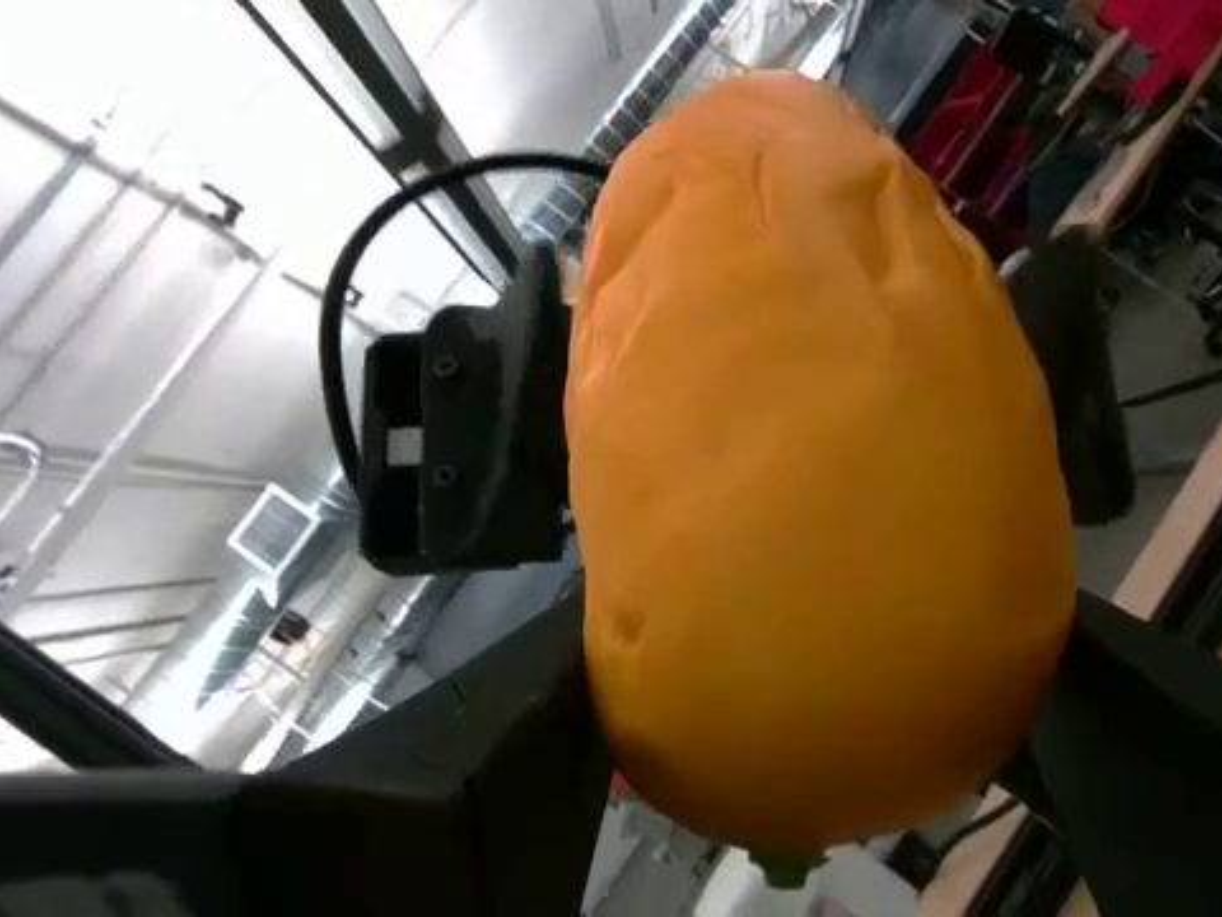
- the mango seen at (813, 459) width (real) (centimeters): 4.8
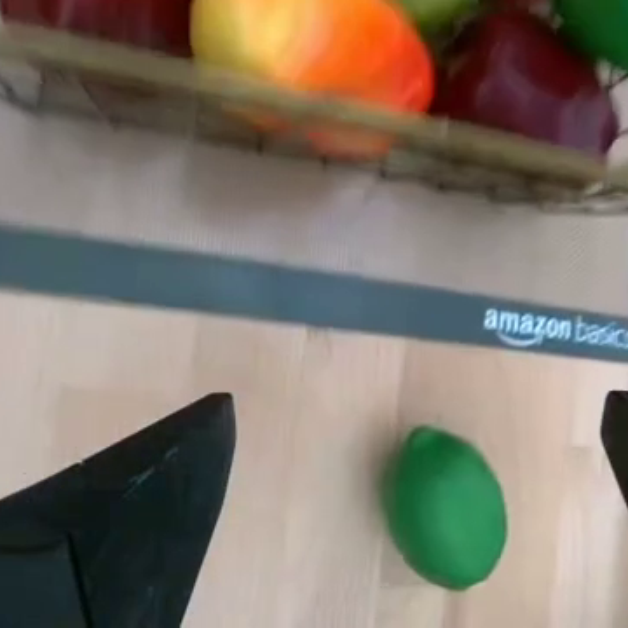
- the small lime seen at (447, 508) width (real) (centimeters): 4.9
